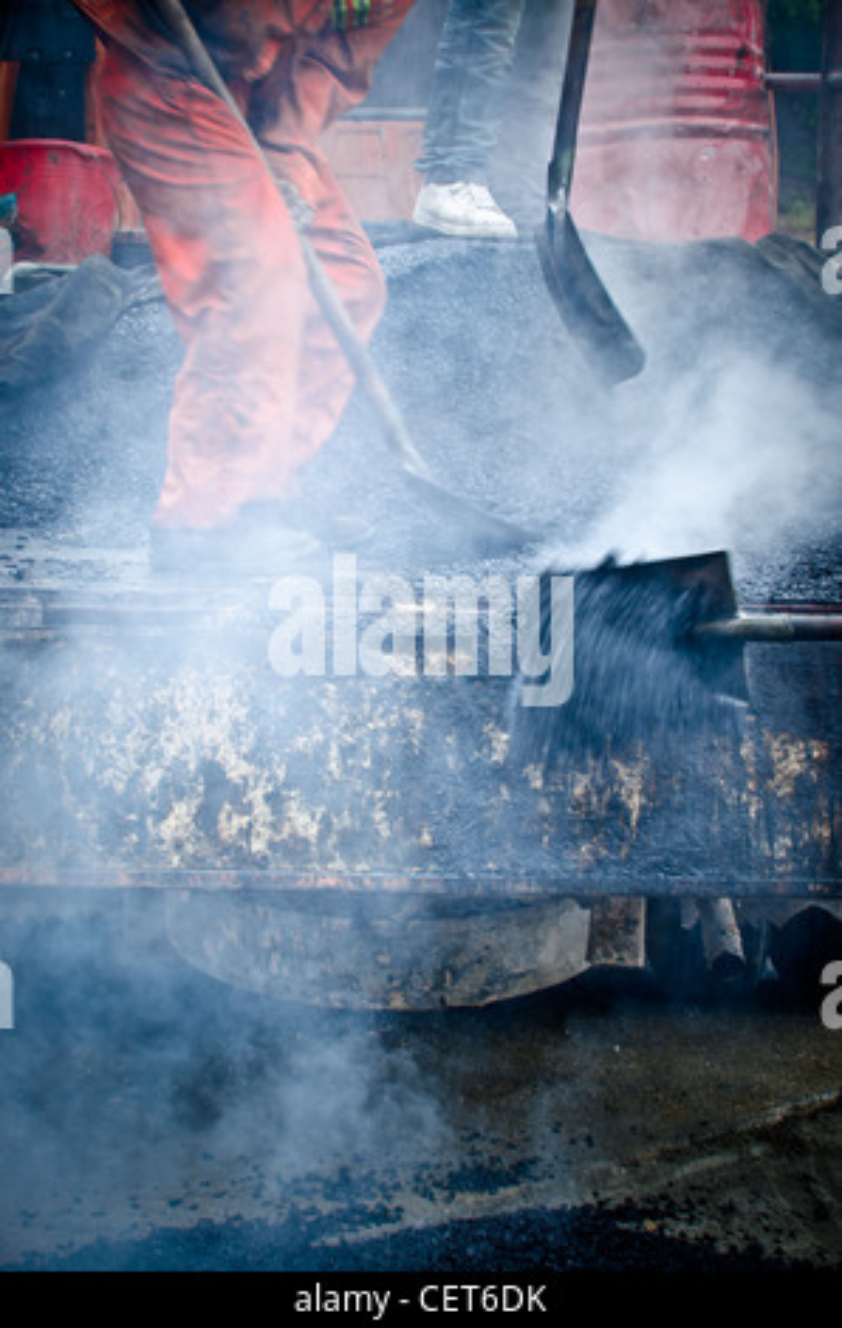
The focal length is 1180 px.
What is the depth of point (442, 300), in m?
2.741
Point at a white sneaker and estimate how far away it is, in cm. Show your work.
Position in the image: (461, 213)
Opposite edges: (416, 202), (515, 227)
Size in the image = √((515 − 416)² + (227 − 202)²) = 102 px
Real size ≈ 24.8 cm
Distance = focal length × real size / size in the image = 1180 × 24.8 / 102 = 286.9 cm
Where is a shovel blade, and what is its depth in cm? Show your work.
Position in the image: (586, 300)
Opposite edges: (549, 210), (625, 380)
Size in the image = √((625 − 549)² + (380 − 210)²) = 186 px
Real size ≈ 32.4 cm
Distance = focal length × real size / size in the image = 1180 × 32.4 / 186 = 205.5 cm
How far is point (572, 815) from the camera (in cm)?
128.5
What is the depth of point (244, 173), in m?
1.664
